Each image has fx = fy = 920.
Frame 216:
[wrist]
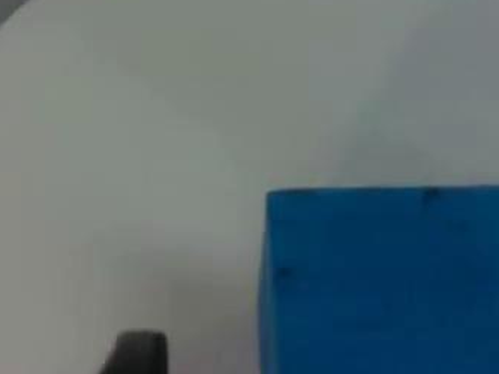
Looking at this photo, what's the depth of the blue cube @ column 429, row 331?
The depth of the blue cube @ column 429, row 331 is 0.152 m.
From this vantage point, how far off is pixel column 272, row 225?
The range from the camera to pixel column 272, row 225 is 0.163 m.
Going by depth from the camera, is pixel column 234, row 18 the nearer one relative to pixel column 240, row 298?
Nope
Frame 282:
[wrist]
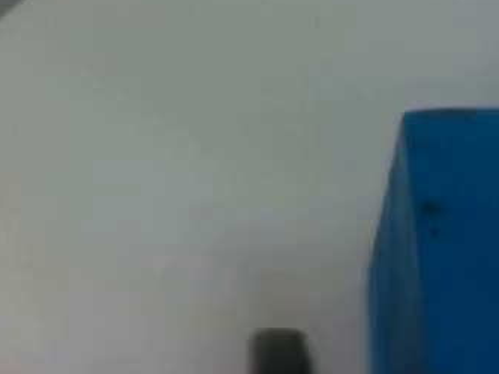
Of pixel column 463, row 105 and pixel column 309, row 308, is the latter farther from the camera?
Nope
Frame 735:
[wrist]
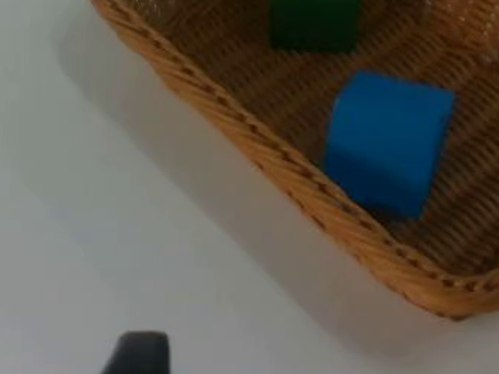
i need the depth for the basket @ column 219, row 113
The camera sees the basket @ column 219, row 113 at a depth of 0.442 m.
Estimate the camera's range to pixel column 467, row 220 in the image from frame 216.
Pixel column 467, row 220 in the image from frame 216 lies at roughly 0.163 m from the camera.
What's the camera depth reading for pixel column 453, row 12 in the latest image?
Pixel column 453, row 12 in the latest image has a depth from the camera of 0.537 m.
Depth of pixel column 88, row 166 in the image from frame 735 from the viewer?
Pixel column 88, row 166 in the image from frame 735 appears at a camera distance of 0.497 m.
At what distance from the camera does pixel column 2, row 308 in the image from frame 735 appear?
In camera coordinates, pixel column 2, row 308 in the image from frame 735 has a depth of 0.444 m.
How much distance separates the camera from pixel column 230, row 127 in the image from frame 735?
The range from the camera to pixel column 230, row 127 in the image from frame 735 is 0.440 m.
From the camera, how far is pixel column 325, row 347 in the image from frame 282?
The estimated depth of pixel column 325, row 347 in the image from frame 282 from the camera is 0.165 m.
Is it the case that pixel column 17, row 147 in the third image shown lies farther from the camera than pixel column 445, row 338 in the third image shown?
Yep
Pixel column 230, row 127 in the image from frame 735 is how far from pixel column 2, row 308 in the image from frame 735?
Pixel column 230, row 127 in the image from frame 735 lies at a distance from pixel column 2, row 308 in the image from frame 735 of about 0.141 m.
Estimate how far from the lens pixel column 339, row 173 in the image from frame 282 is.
Pixel column 339, row 173 in the image from frame 282 has a depth from the camera of 0.187 m.
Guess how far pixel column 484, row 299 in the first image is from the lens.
Pixel column 484, row 299 in the first image lies at roughly 0.155 m from the camera.
